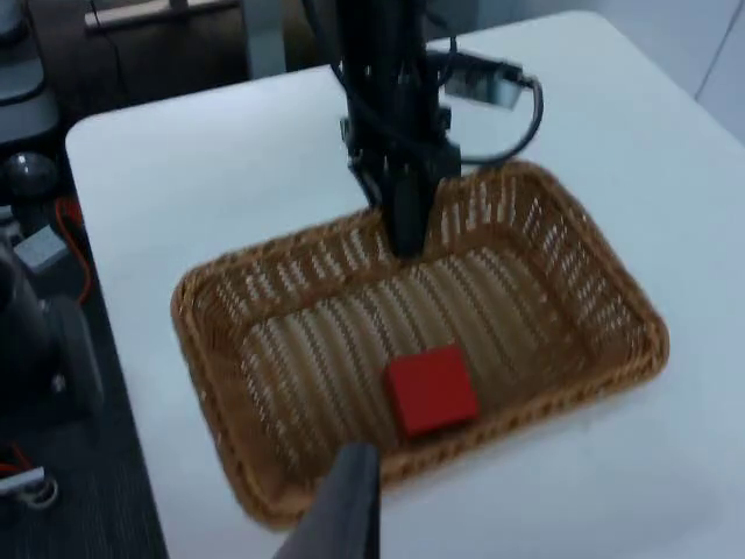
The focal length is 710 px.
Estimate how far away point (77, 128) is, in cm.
76.3
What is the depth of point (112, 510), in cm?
128.9
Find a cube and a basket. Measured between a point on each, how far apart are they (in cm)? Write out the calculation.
Cube: at (431, 390), depth ~ 52.8 cm
Basket: at (617, 303), depth ~ 56.2 cm
Offset in the image plane ~ 16.3 cm
Depth offset = 56.2 - 52.8 = 3.4 cm
Distance = sqrt(offset in the image plane**2 + depth offset**2) = sqrt(16.3**2 + 3.4**2) = 16.7 cm
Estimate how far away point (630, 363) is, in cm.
52.2
